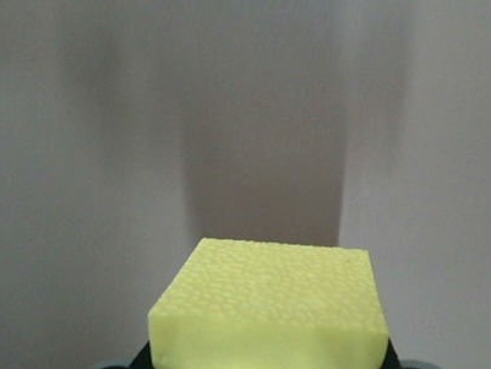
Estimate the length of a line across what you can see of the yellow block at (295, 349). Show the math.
Actual size ≈ 5.8 cm
Opposite edges: (152, 349), (385, 349)
Size in the image = 385 - 152 = 233 px
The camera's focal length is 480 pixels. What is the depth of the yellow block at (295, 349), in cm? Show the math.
Depth = focal length * actual size / size in the image = 480 * 5.8 / 233 = 11.9 cm
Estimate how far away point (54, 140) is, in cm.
20.6
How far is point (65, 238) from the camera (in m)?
0.216
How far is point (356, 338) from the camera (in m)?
0.117
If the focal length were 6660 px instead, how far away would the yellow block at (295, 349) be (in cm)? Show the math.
Depth = focal length * actual size / size in the image = 6660 * 5.8 / 233 = 165.8 cm
